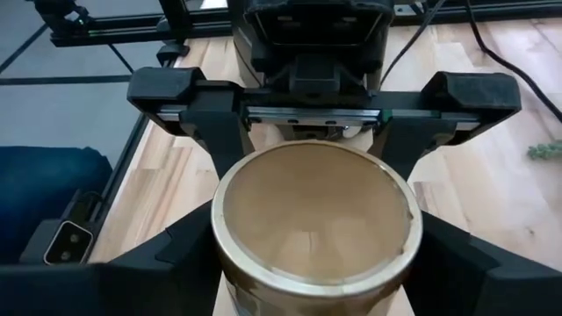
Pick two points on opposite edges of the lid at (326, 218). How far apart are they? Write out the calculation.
Physical size ≈ 5.7 cm
Edges: (212, 210), (420, 226)
Size in the image = sqrt((420 - 212)^2 + (226 - 210)^2) = 209 px
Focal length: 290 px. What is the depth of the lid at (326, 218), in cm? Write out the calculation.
Depth = focal length * physical size / size in the image = 290 * 5.7 / 209 = 7.9 cm
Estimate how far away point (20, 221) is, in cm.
56.2
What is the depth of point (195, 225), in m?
0.08
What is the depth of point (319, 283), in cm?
6.2
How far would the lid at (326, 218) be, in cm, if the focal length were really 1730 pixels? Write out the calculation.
Depth = focal length * physical size / size in the image = 1730 * 5.7 / 209 = 47.2 cm
